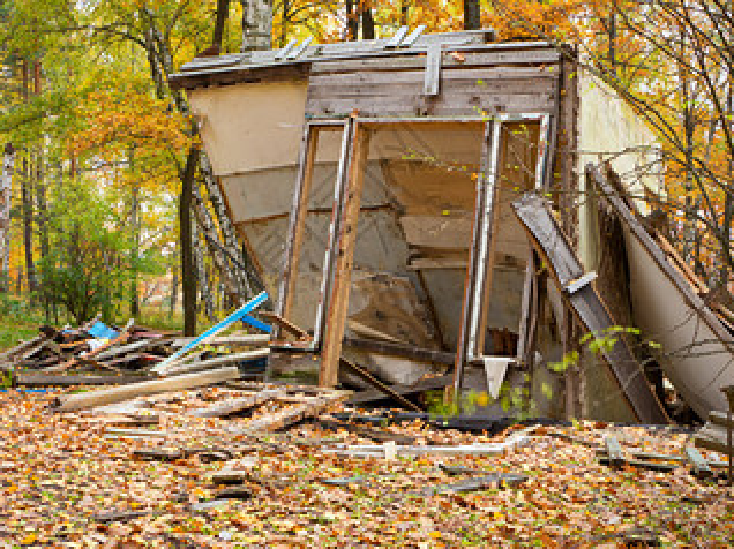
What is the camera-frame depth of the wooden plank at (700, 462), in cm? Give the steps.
Edges: (689, 444), (704, 476)
True size across the view ≈ 25.6 cm
Size in pixels = √((704 - 689)² + (476 - 444)²) = 35 px
Focal length ≈ 910 px
Depth = focal length × true size / size in pixels = 910 × 25.6 / 35 = 665.6 cm
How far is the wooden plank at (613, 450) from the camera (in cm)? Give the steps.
Edges: (608, 434), (619, 466)
True size across the view ≈ 25.4 cm
Size in pixels = √((619 - 608)² + (466 - 434)²) = 34 px
Depth = focal length × true size / size in pixels = 910 × 25.4 / 34 = 679.8 cm
